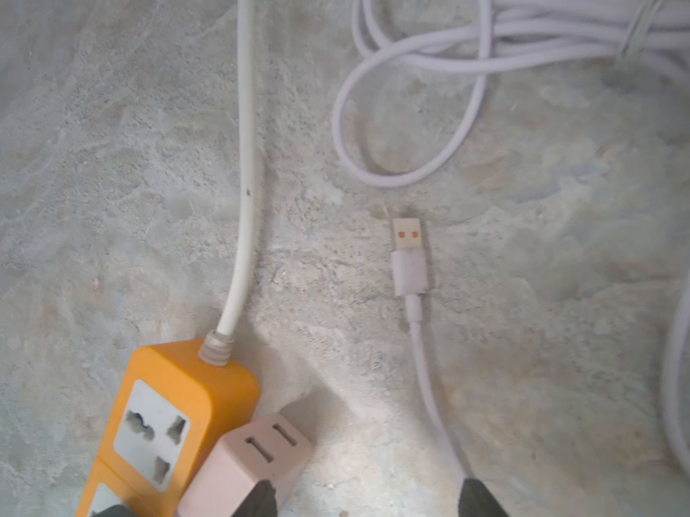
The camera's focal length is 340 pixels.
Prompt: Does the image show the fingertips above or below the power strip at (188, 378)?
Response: below

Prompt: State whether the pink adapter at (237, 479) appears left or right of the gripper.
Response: left

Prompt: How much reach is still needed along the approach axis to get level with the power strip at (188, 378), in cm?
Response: 5.1 centimetres

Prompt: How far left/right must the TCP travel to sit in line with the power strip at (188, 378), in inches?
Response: 3.0 inches left

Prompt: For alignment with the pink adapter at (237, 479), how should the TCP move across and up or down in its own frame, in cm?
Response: 4.8 centimetres left and 2.2 centimetres down

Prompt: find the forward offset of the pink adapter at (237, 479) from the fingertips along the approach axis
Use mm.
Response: 21 millimetres

